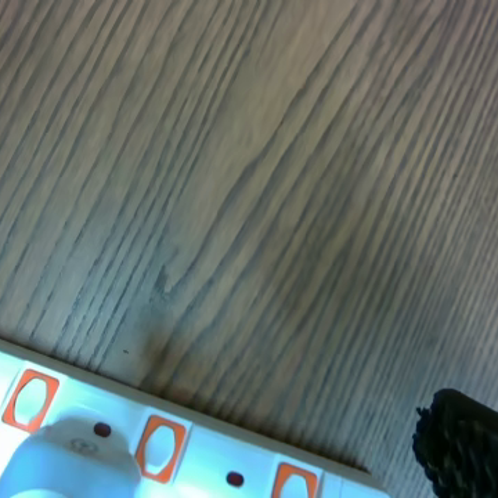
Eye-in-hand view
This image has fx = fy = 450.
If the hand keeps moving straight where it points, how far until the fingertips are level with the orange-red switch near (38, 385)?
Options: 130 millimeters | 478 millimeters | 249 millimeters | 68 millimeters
68 millimeters
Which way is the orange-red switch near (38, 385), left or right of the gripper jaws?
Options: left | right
left
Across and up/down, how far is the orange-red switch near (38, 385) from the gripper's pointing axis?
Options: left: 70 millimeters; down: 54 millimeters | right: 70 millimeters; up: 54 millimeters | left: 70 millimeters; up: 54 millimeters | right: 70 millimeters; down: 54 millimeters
left: 70 millimeters; down: 54 millimeters
